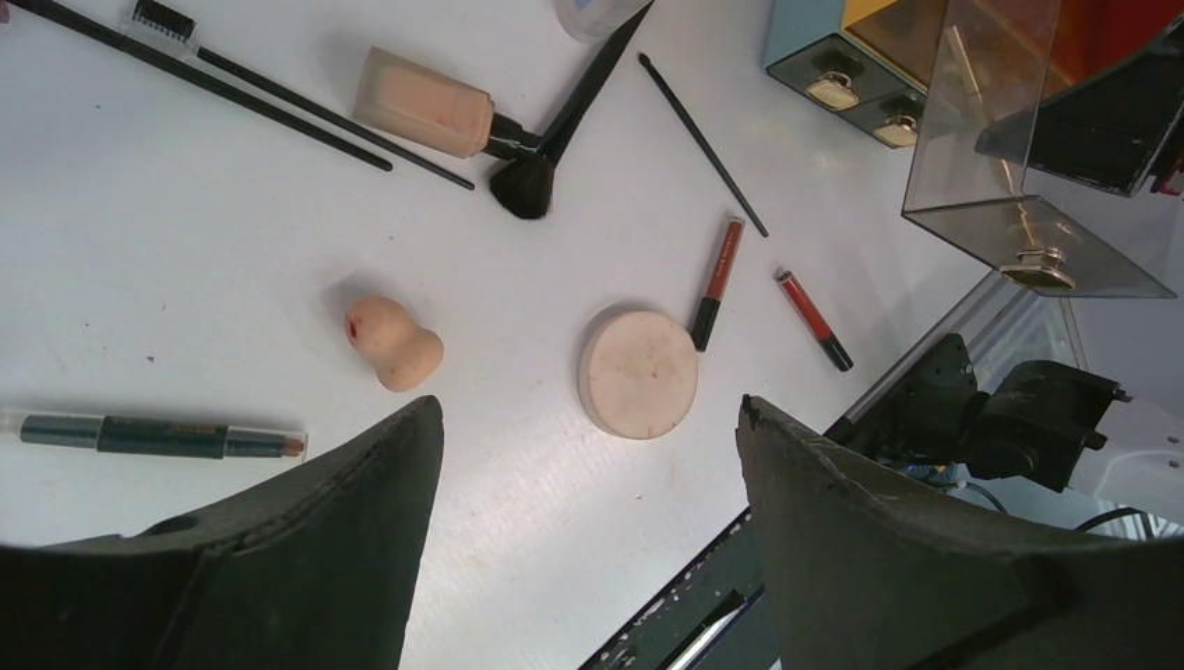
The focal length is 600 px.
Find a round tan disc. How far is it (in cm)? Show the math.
Location: (638, 363)
Edges: (638, 313), (638, 438)
Apparent size = 438 − 313 = 125 px
Real size ≈ 8.4 cm
Depth = focal length × real size / apparent size = 600 × 8.4 / 125 = 40.3 cm
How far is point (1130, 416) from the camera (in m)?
0.40
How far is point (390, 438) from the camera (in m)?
0.11
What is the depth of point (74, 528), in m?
0.27
